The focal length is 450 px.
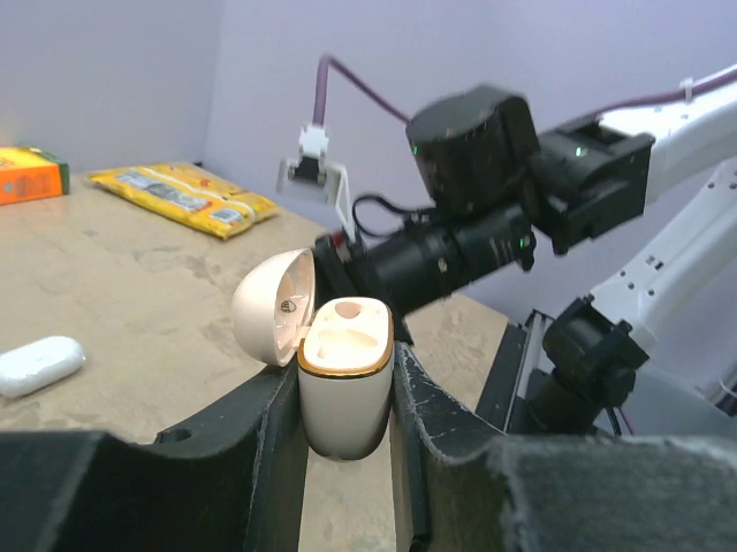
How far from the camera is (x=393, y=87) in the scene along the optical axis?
746 mm

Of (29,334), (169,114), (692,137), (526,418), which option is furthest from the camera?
(169,114)

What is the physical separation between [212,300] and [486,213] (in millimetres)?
360

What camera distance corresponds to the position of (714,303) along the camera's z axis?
648 mm

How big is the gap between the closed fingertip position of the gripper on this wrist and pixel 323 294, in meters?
0.144

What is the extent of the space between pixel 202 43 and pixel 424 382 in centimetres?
91.1

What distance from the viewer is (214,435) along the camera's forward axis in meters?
0.072

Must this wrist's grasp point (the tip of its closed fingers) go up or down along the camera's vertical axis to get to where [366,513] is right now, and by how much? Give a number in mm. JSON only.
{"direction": "down", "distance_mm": 160}

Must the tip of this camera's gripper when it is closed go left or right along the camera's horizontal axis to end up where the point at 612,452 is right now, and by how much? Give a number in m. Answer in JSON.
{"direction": "right", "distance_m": 0.026}

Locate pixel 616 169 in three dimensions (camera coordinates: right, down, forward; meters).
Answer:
(0.154, -0.070, 0.285)

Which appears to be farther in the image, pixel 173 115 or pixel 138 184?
pixel 173 115

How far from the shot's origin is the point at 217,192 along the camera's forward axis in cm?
74.5

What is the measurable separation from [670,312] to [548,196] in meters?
0.223

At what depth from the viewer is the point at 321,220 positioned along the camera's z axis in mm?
861

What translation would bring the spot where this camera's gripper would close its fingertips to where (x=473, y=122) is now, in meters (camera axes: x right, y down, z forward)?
(0.062, -0.111, 0.097)

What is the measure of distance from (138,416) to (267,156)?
2.075 ft

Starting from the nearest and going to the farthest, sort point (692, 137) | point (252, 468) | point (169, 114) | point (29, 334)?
point (252, 468) < point (692, 137) < point (29, 334) < point (169, 114)

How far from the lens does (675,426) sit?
0.584 m

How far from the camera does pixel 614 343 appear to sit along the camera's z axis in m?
0.414

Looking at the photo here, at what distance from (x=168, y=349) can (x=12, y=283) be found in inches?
6.99

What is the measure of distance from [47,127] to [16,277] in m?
0.307

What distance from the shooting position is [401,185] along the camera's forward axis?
0.788 m

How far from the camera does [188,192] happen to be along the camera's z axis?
28.37 inches

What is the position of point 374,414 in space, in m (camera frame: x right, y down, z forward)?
(0.000, 0.031, 0.102)

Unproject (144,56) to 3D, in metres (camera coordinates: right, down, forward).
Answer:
(-0.380, -0.366, 0.729)

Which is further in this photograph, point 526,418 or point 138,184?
point 138,184

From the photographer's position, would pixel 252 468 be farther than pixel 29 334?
No
